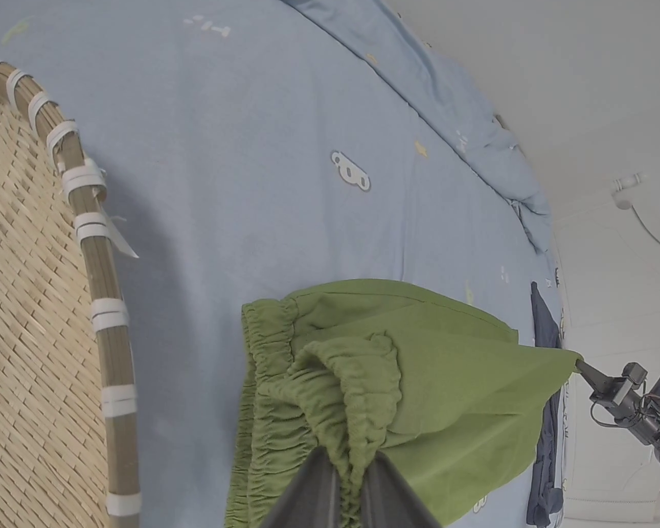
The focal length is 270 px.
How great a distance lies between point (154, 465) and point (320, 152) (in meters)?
0.27

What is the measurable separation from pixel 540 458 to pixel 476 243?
525mm

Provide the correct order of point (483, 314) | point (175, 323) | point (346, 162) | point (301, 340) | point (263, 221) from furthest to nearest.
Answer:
point (483, 314)
point (346, 162)
point (263, 221)
point (301, 340)
point (175, 323)

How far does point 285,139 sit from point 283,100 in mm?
54

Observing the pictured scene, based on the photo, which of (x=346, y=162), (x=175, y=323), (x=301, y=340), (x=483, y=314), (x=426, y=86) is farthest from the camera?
(x=426, y=86)

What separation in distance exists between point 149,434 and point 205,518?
6.0 centimetres

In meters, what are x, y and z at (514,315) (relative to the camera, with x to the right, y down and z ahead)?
(0.375, 0.093, 0.457)

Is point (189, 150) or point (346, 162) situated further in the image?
point (346, 162)

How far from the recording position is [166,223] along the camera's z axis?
15.0cm

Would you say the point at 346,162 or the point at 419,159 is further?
the point at 419,159

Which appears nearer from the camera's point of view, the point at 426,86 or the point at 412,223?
the point at 412,223

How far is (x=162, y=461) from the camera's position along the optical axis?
0.10 m

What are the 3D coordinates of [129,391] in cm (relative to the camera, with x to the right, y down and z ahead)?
(-6.0, 3.4, 6.1)

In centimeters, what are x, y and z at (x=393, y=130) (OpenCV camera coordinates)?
(8.7, -19.3, 35.8)

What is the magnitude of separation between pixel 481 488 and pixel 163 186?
0.40 m

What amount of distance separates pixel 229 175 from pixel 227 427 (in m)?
0.17

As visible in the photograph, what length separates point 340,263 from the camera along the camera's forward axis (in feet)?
0.72

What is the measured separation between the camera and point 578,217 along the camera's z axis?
948 mm

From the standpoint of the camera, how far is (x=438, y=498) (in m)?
0.16

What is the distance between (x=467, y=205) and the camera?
17.54 inches

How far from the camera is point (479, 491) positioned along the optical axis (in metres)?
0.19

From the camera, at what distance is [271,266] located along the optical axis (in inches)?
7.19

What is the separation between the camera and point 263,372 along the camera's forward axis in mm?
138
